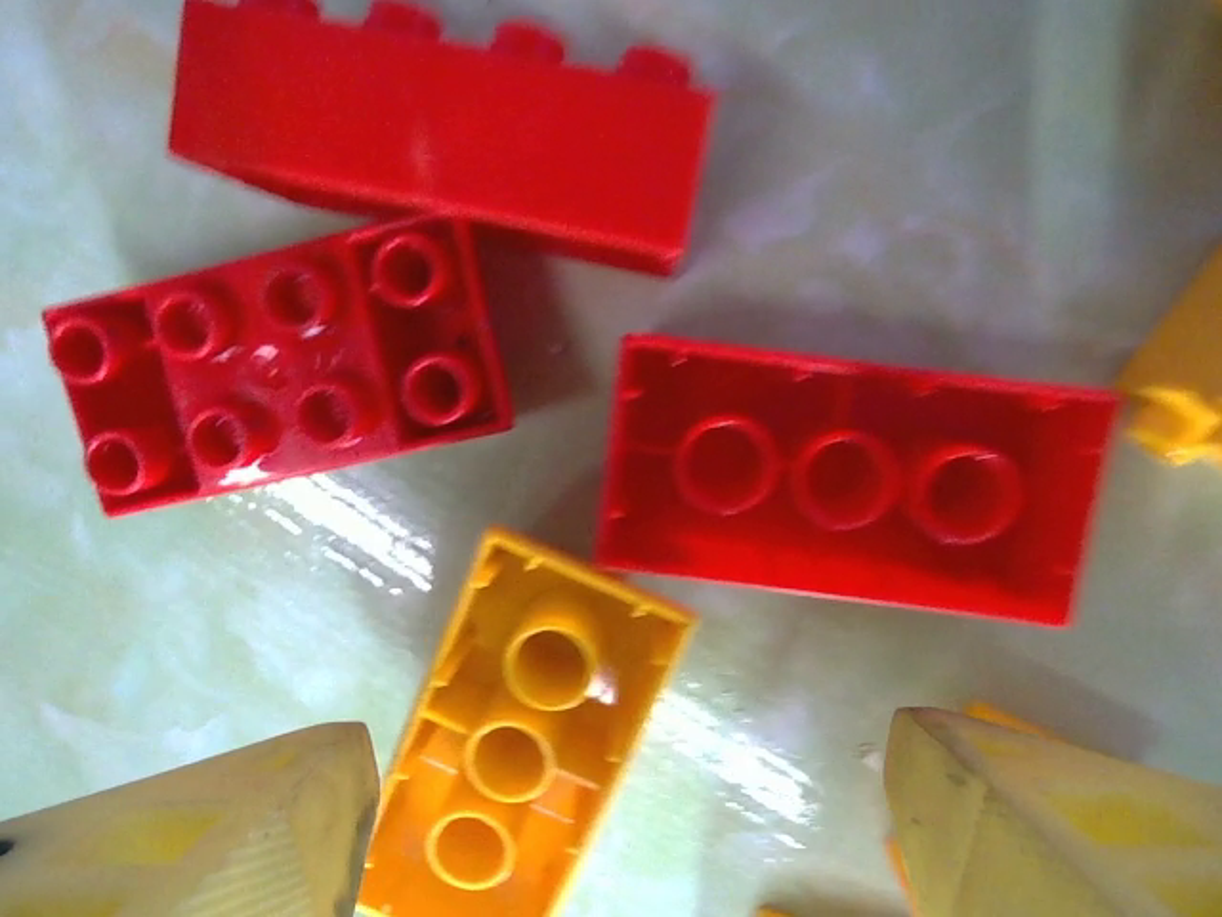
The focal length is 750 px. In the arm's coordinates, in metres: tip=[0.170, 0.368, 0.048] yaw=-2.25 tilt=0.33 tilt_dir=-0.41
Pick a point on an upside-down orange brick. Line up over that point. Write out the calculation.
Upside-down orange brick: at (518, 747)
Spot straight below the gripper: (637, 706)
Gap right in the picture ≈ -0.019 m
Gap up in the picture ≈ -0.009 m
Picture right, in the arm's axes = (cos(yaw), sin(yaw)) = (cos(-2.25), sin(-2.25)) = (-0.628, -0.778)
Picture up, in the arm's axes = (-sin(yaw), cos(yaw)) = (0.778, -0.628)
Move = gap right × picture right + gap up × picture up = -0.019 × (-0.628, -0.778) + (-0.009) × (0.778, -0.628) = (0.005, 0.020) m
Target = tip + move = (0.170, 0.368) + (0.005, 0.020) = (0.175, 0.388) m
Length of the move = √(0.005² + 0.020²) = 0.021 m
Lined up to begin with (within 0.02 m)? 0.021 ≥ 0.02, so no
